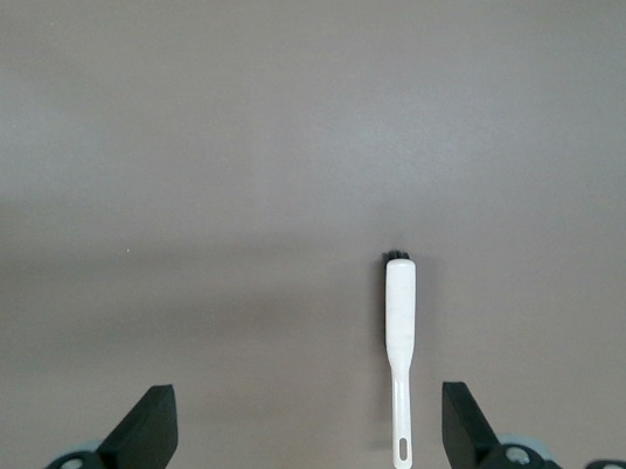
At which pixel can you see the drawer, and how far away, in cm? not in view
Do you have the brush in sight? yes
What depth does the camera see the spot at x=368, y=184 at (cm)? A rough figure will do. 62 cm
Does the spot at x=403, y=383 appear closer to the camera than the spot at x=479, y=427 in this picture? no
